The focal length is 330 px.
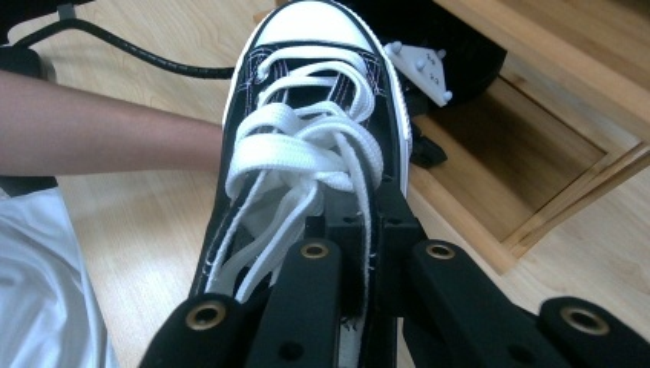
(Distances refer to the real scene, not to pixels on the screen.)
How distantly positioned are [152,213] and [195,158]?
98 mm

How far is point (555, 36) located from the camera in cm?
19.3

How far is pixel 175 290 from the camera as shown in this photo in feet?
0.971

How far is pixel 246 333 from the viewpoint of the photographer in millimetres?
58

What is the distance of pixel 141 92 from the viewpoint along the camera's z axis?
0.419m

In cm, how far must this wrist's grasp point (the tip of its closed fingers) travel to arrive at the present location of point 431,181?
26.5

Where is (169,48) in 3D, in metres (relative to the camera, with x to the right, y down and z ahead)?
(-0.217, -0.189, 0.464)

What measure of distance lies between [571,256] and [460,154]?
14.6cm

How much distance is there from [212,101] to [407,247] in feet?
1.274

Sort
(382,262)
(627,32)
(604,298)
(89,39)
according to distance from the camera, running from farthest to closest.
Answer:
(89,39)
(604,298)
(627,32)
(382,262)

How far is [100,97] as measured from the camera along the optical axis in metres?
0.266

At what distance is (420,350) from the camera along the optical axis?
71mm

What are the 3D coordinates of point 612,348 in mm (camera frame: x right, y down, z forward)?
(43, 24, 49)

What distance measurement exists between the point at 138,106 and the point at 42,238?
8.25 inches

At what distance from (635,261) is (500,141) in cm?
16.9

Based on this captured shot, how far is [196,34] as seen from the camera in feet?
1.577

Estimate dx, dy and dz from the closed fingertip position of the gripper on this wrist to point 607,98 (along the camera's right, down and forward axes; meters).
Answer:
(0.132, -0.049, 0.052)

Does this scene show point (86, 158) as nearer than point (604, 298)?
Yes

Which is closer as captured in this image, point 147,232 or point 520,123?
point 147,232

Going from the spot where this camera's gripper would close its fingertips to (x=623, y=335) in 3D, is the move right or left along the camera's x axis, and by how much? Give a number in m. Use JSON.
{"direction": "right", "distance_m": 0.037}

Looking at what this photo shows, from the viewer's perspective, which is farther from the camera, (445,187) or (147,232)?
(445,187)

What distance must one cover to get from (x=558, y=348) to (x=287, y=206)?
0.076m

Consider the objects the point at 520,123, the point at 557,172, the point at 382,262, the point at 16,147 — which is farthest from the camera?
the point at 520,123

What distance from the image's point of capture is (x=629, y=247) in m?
0.326

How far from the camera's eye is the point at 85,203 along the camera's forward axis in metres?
0.339

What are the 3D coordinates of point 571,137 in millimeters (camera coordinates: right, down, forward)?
(292, -55, 391)

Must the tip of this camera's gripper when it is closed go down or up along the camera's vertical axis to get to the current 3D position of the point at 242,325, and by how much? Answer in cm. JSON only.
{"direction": "down", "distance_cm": 1.8}
